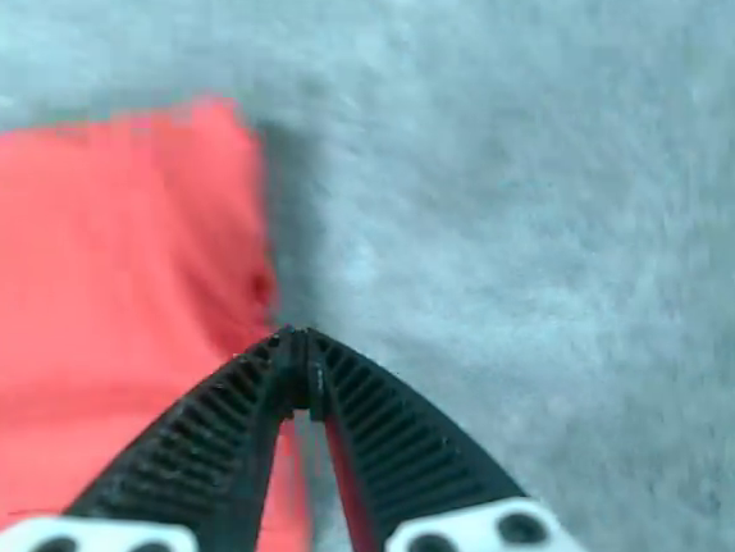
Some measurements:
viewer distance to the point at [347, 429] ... 10.1 cm
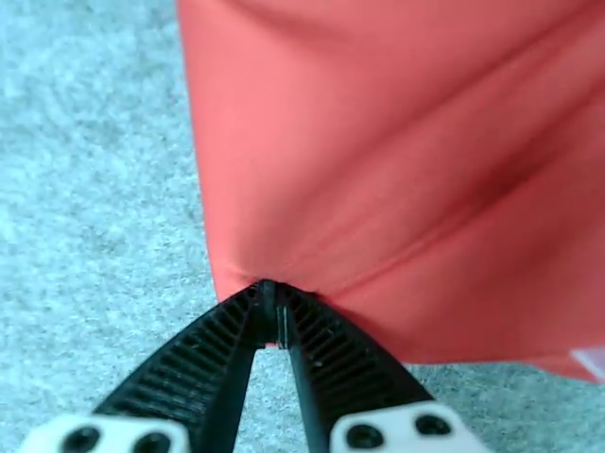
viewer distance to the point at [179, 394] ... 8.6 cm
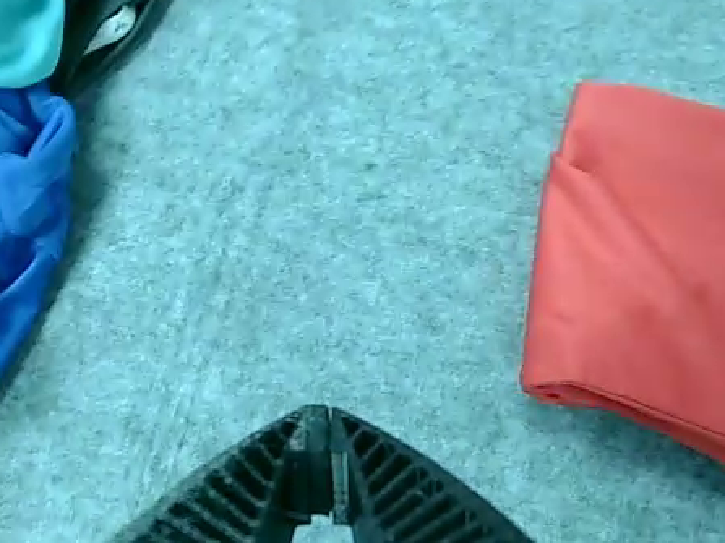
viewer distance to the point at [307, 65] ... 32.6 cm
